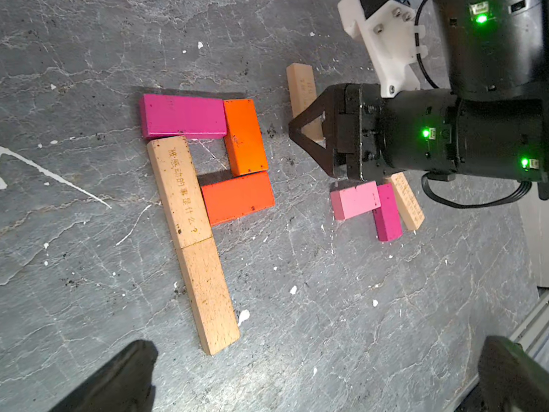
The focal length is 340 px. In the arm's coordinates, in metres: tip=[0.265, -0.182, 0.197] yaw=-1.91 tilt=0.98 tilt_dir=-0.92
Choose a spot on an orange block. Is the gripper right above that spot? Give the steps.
Orange block: at (238, 196)
Spot straight below the gripper: (151, 315)
Error right in the image ~ 0.049 m
Error up in the image ~ 0.083 m
Image right, in the arm's axes = (cos(yaw), sin(yaw)) = (cos(-1.91), sin(-1.91)) = (-0.333, -0.943)
Image up, in the arm's axes = (-sin(yaw), cos(yaw)) = (0.943, -0.333)
Move = error right * image right + error up * image up = 0.049 * (-0.333, -0.943) + 0.083 * (0.943, -0.333) = (0.062, -0.074) m
Target = tip + move = (0.265, -0.182) + (0.062, -0.074) = (0.327, -0.256) m
Length of the move = sqrt(0.062**2 + (-0.074)**2) = 0.097 m
Lined up (within 0.02 m)? 0.097 >= 0.02, so no
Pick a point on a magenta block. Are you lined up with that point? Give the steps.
Magenta block: at (171, 115)
Spot straight below the gripper: (151, 315)
Error right in the image ~ -0.009 m (measured in the arm's xy plane; from this camera angle, the point appears right of the landing spot)
Error up in the image ~ 0.130 m
Image right, in the arm's axes = (cos(yaw), sin(yaw)) = (cos(-1.91), sin(-1.91)) = (-0.333, -0.943)
Image up, in the arm's axes = (-sin(yaw), cos(yaw)) = (0.943, -0.333)
Move = error right * image right + error up * image up = -0.009 * (-0.333, -0.943) + 0.130 * (0.943, -0.333) = (0.126, -0.035) m
Target = tip + move = (0.265, -0.182) + (0.126, -0.035) = (0.391, -0.217) m
Length of the move = sqrt(0.126**2 + (-0.035)**2) = 0.131 m
Lined up (within 0.02 m)? 0.131 >= 0.02, so no
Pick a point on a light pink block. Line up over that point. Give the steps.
Light pink block: at (355, 201)
Spot straight below the gripper: (151, 315)
Error right in the image ~ 0.184 m
Error up in the image ~ 0.098 m
Image right, in the arm's axes = (cos(yaw), sin(yaw)) = (cos(-1.91), sin(-1.91)) = (-0.333, -0.943)
Image up, in the arm's axes = (-sin(yaw), cos(yaw)) = (0.943, -0.333)
Move = error right * image right + error up * image up = 0.184 * (-0.333, -0.943) + 0.098 * (0.943, -0.333) = (0.031, -0.206) m
Target = tip + move = (0.265, -0.182) + (0.031, -0.206) = (0.296, -0.388) m
Length of the move = sqrt(0.031**2 + (-0.206)**2) = 0.208 m
Already lined up (within 0.02 m)? 0.208 >= 0.02, so no
